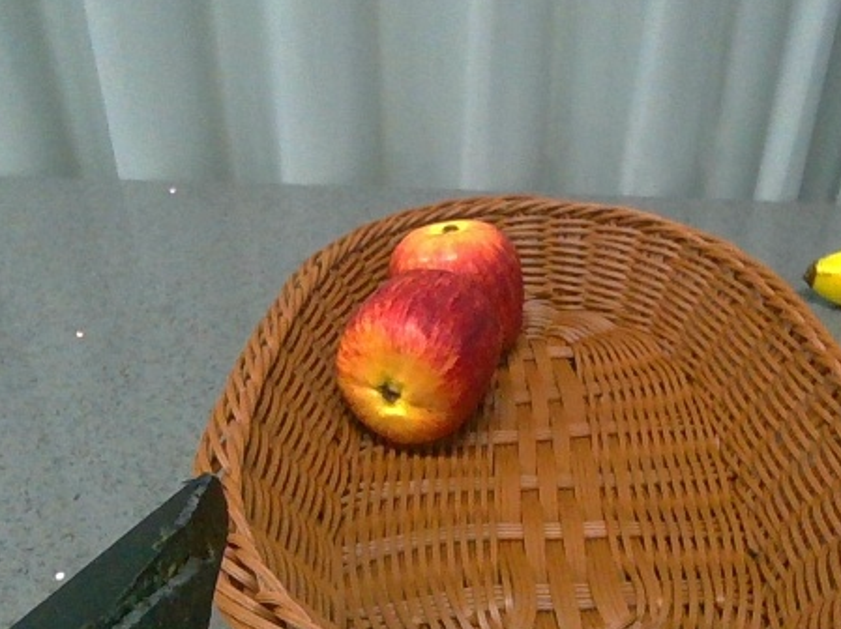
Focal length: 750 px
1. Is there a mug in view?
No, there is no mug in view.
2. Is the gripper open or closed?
Can't tell; only one finger is visible.
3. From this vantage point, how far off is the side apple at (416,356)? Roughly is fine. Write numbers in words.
twenty-nine centimetres
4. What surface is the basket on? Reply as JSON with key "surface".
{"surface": "grey speckled tabletop"}
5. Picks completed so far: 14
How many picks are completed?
14 picks
